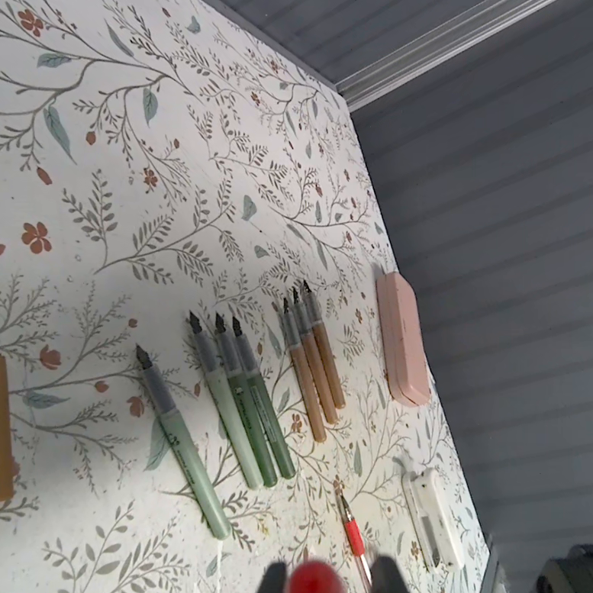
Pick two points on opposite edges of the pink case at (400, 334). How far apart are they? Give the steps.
Physical size: about 16.6 cm
Opposite edges: (389, 272), (413, 405)
Apparent size = sqrt((413 - 389)^2 + (405 - 272)^2) = 135 px
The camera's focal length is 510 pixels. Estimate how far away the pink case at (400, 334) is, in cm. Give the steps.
Distance from the camera = focal length * physical size / apparent size = 510 * 16.6 / 135 = 62.7 cm
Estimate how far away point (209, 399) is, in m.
0.347
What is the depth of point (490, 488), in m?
0.822
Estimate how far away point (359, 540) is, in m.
0.442
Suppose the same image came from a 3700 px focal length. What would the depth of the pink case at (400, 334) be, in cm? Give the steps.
Distance from the camera = focal length * physical size / apparent size = 3700 * 16.6 / 135 = 455.0 cm
